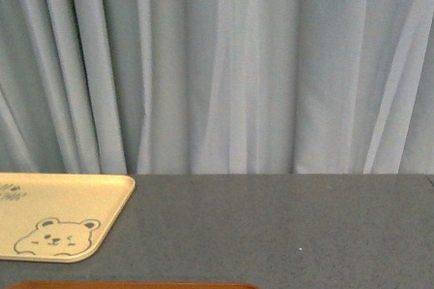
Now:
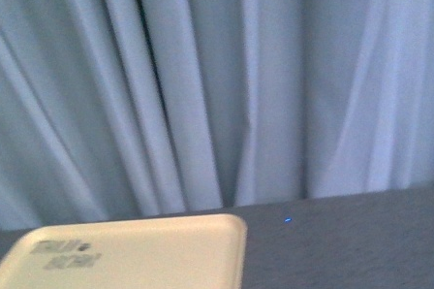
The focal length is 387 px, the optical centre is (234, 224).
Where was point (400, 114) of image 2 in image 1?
[248, 118]
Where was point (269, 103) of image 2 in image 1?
[161, 99]
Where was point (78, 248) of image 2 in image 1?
[10, 189]
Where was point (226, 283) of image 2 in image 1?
[110, 215]
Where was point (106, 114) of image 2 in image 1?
[44, 91]
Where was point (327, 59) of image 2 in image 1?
[195, 73]
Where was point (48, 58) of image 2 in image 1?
[6, 46]
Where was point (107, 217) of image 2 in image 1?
[38, 172]
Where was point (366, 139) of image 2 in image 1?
[224, 132]
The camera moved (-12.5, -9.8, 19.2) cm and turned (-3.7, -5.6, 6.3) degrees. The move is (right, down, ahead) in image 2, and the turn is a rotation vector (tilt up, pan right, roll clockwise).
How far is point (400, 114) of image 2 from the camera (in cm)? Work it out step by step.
In image 1: (248, 118)
Lens distortion: small
Corrected for the turn = (248, 118) rotated by (3.7, 5.6, -6.3) degrees = (273, 87)
Shift in x = 273 - 400 = -127 px
Pixels from centre = 273 - 234 = 39 px
Depth = (focal length * move right - pixels from centre * move ahead) / shift = (387 * (-12.5) - 39 * 19.2) / (-127) = (-4837.5 - 748.8) / (-127) = -5586.3 / (-127) = 44.0 cm
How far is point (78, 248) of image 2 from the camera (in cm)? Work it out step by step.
In image 1: (10, 189)
Lens distortion: small
Corrected for the turn = (10, 189) rotated by (3.7, 5.6, -6.3) degrees = (53, 188)
Shift in y = 188 - 248 = -60 px
Pixels from centre = 188 - 224 = -36 px
Depth = (focal length * move down - pixels from centre * move ahead) / shift = (387 * (-9.8) - (-36) * 19.2) / (-60) = (-3792.6 - (-691.2)) / (-60) = -3101.4 / (-60) = 51.7 cm
